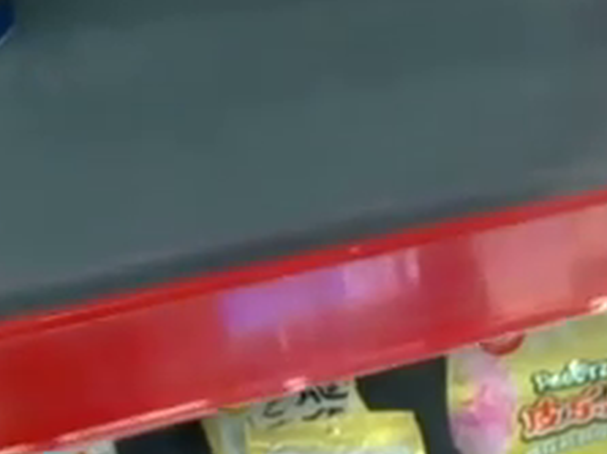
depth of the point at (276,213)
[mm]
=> 258 millimetres
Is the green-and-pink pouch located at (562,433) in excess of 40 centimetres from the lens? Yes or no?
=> yes
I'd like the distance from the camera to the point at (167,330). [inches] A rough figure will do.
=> 9 inches
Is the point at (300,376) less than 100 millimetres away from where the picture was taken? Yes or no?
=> no
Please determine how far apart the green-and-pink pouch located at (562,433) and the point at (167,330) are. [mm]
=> 410 millimetres
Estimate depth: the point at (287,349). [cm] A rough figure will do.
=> 25 centimetres
